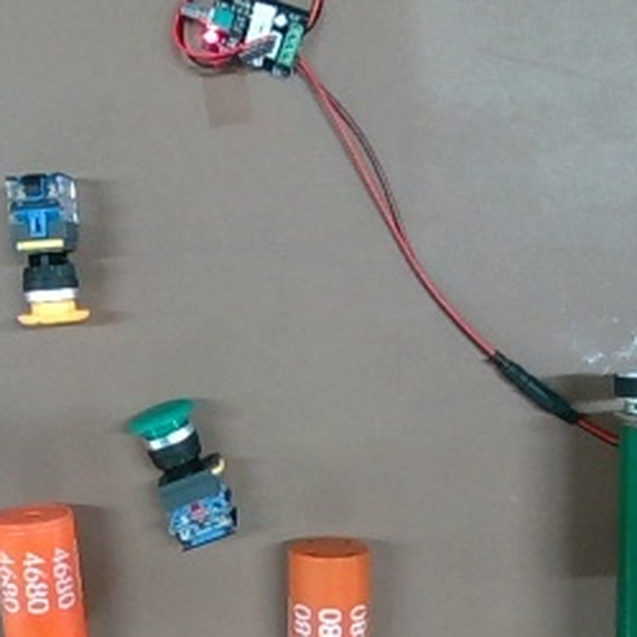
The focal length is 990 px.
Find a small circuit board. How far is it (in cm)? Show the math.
Location: (243, 16)
Edges: (209, 12), (299, 46)
Apparent size = √((299 - 209)² + (46 - 12)²) = 96 px
Real size ≈ 5.0 cm
Distance = focal length × real size / apparent size = 990 × 5.0 / 96 = 51.6 cm
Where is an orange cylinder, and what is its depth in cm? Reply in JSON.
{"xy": [34, 538], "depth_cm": 53.5}
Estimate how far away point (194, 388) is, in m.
0.559
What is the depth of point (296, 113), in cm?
52.7
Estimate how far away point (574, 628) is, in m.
0.574
